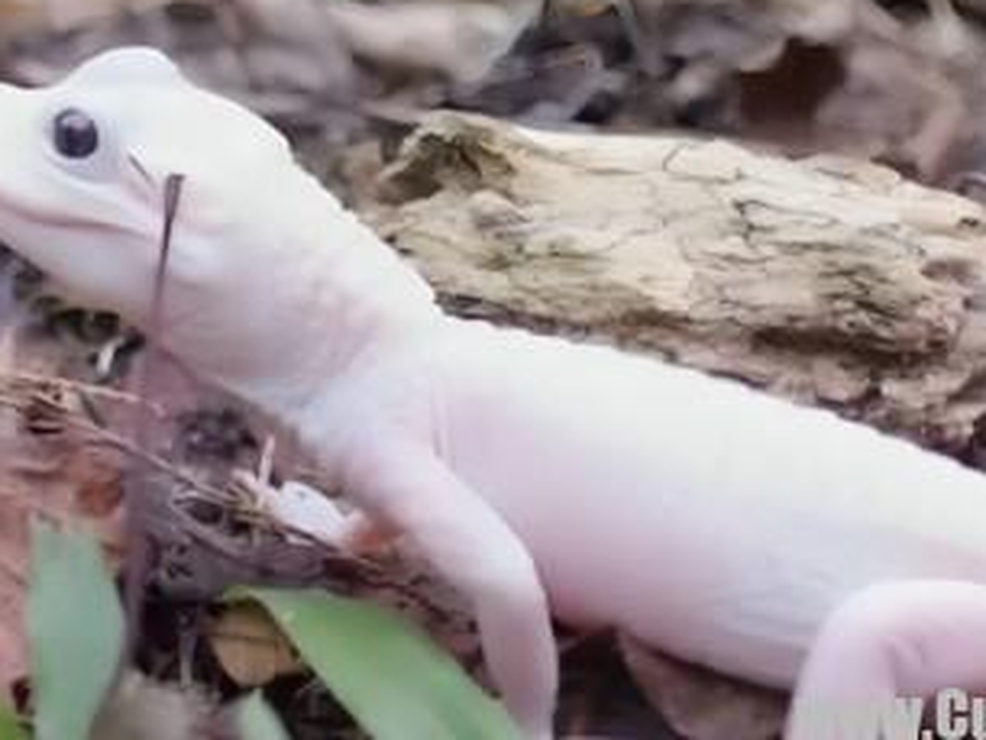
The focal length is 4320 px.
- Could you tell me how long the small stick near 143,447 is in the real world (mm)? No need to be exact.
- 69 millimeters
